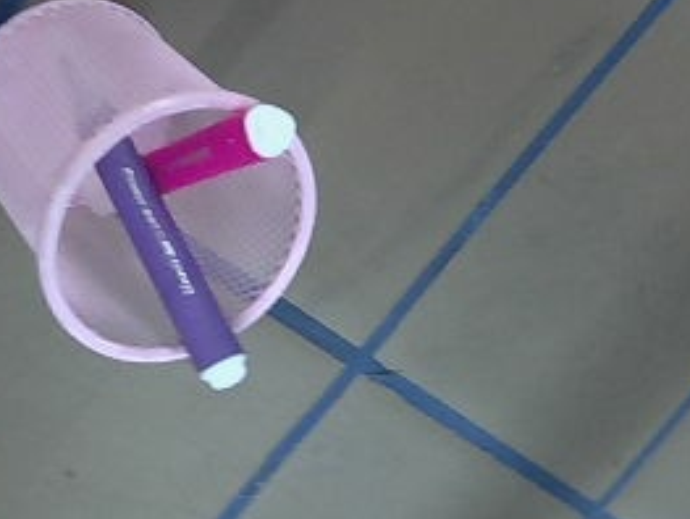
Input: Looking at this photo, what's the depth of point x=80, y=323? Give it in cm.
Output: 35.4
Input: Looking at this photo, what's the depth of point x=258, y=273? Give it in cm.
Output: 39.5
Input: Looking at this photo, what's the depth of point x=258, y=457? Give it in cm.
Output: 57.2
